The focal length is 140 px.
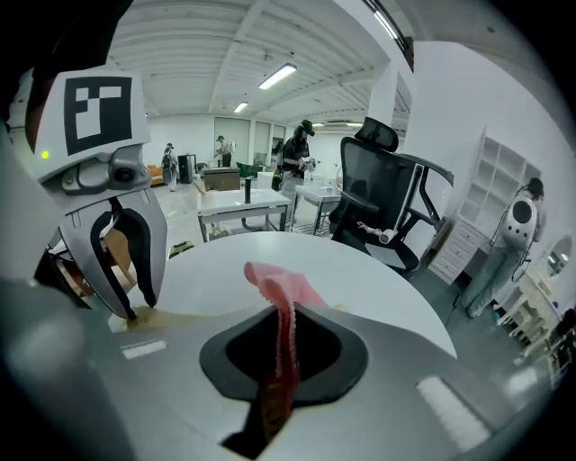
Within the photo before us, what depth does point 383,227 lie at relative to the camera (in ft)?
3.356

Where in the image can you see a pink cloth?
(279, 289)

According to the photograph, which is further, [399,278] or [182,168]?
[182,168]

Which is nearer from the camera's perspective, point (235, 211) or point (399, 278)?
point (399, 278)

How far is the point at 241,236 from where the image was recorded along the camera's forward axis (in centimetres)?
28.9

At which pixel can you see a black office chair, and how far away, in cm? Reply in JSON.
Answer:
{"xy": [386, 198], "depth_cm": 93.9}

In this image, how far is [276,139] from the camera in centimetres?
472.3

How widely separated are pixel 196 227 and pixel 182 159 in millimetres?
3396

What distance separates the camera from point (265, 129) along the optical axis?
4467 millimetres

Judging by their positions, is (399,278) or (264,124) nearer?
(399,278)

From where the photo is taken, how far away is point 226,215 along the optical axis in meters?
0.880

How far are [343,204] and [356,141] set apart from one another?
1.484 ft

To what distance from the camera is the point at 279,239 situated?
0.298 metres

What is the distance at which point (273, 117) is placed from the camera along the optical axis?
4.197 metres

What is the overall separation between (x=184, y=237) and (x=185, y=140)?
4.129 meters

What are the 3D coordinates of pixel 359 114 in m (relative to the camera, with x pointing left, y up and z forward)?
(-2.069, 3.447, 2.893)

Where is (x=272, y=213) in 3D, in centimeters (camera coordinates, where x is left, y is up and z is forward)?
(12.7, 16.5, 109.2)

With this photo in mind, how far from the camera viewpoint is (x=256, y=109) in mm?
3558

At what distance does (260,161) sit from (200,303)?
5753 mm
